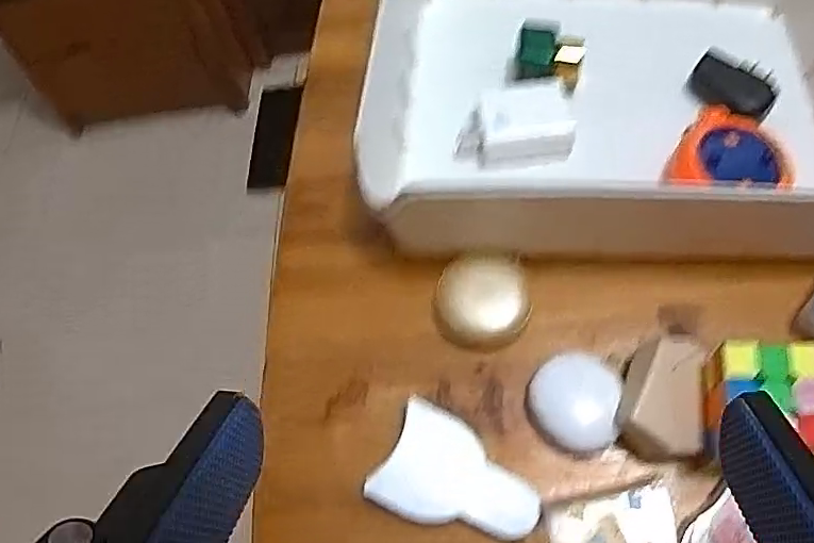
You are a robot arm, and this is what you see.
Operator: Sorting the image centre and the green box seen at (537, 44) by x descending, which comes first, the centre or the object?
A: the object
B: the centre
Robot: A
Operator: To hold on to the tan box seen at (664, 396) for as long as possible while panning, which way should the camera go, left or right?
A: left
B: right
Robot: B
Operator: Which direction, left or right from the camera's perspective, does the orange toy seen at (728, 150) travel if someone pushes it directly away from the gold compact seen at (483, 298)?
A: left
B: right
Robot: B
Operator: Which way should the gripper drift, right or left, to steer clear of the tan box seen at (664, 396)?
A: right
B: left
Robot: B
